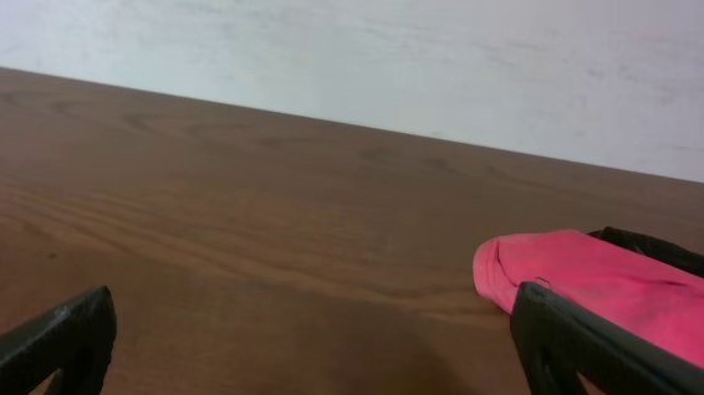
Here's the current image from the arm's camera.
Operator: How far is the fabric at x=638, y=291 in front of your fingers, counting only the gripper's forward direction, in m? Digits only.
Robot: 0.173
Operator: How far do I need to slide sideways to line up with the fabric at x=638, y=291, in m? Digits only. Use signs: + is right.
Robot: 0.255
